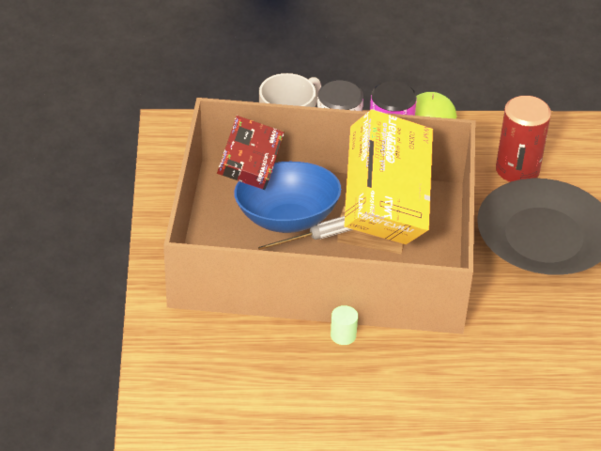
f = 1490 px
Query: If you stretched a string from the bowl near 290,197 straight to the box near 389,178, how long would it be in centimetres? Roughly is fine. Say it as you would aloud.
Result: Nineteen centimetres
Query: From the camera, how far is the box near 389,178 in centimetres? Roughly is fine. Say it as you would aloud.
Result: One hundred ninety-six centimetres
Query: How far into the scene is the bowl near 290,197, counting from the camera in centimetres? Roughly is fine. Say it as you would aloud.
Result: Two hundred ten centimetres
